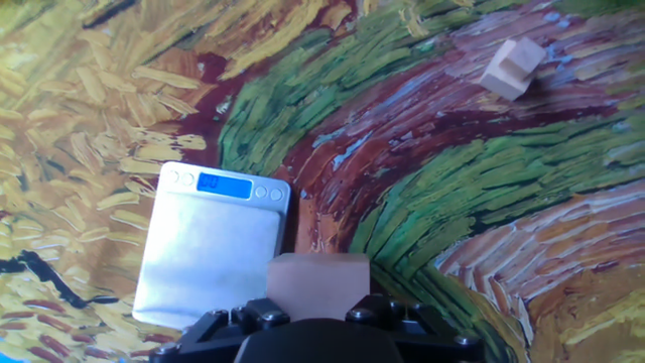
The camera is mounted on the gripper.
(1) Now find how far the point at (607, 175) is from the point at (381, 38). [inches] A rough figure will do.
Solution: About 8 inches
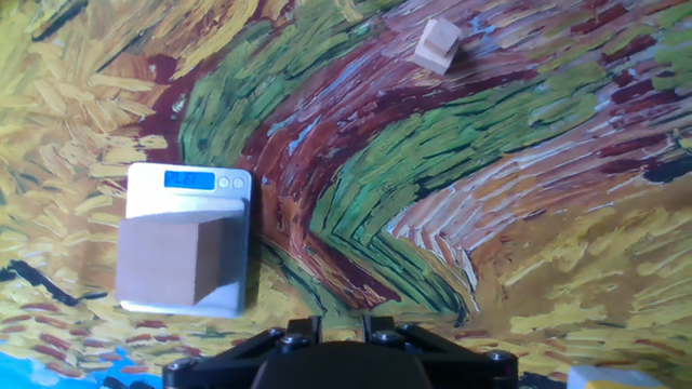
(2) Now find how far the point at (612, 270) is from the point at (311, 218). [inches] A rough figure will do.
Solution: About 10 inches
